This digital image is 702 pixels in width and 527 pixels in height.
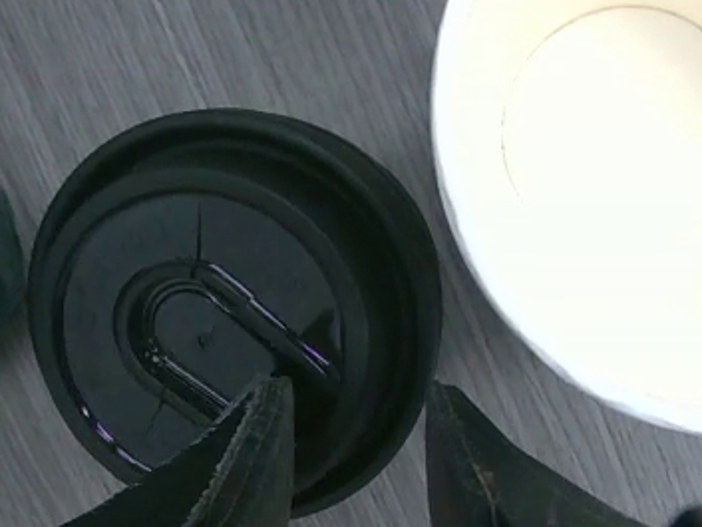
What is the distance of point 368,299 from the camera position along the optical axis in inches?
5.66

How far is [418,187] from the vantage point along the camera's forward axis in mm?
209

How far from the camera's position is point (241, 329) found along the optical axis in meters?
0.146

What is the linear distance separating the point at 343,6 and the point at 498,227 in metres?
0.124

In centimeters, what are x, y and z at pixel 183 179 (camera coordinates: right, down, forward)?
(-3.0, -1.5, 14.3)

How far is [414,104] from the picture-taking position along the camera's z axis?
207mm

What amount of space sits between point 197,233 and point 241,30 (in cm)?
8.8

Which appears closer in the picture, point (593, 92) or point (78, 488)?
point (593, 92)

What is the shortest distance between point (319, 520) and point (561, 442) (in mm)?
73

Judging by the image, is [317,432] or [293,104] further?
[293,104]

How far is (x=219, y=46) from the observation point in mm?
213

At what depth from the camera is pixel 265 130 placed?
6.05 inches

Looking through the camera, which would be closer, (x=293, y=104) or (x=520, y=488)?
(x=520, y=488)

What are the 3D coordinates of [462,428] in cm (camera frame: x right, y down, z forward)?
(1.6, 2.4, 11.2)

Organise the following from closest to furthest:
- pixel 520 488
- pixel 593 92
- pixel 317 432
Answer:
pixel 520 488 → pixel 317 432 → pixel 593 92

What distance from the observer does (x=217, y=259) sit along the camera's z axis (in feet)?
0.474

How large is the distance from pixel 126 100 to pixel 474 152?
143 millimetres

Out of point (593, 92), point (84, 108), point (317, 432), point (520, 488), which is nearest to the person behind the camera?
point (520, 488)

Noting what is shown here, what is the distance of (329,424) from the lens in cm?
14.6

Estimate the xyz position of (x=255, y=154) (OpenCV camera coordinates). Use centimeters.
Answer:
(-1.8, -2.1, 15.1)

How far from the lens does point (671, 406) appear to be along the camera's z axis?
100 mm

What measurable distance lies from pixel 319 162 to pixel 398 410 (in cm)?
5.1

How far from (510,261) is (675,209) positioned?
0.114 meters
